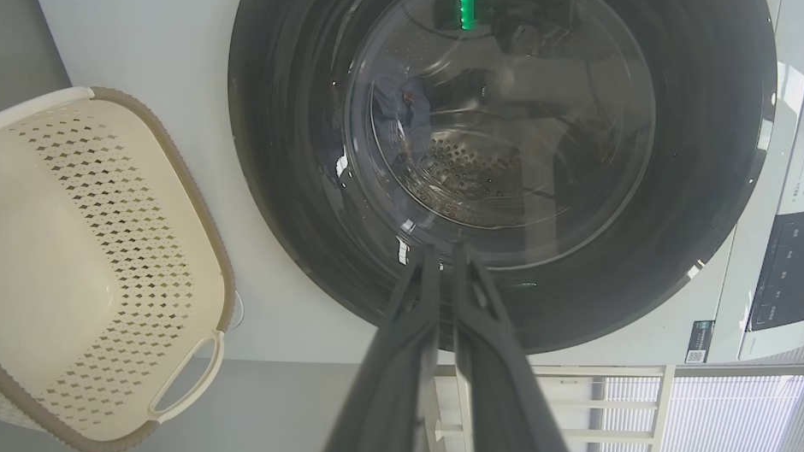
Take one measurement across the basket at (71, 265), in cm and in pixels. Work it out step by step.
True span ≈ 27.5 cm
Edge pixels: (71, 88), (71, 445)
Span in pixels = 445 − 88 = 357 px
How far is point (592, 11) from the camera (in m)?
0.354
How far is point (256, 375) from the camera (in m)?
0.747
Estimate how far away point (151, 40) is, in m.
0.388
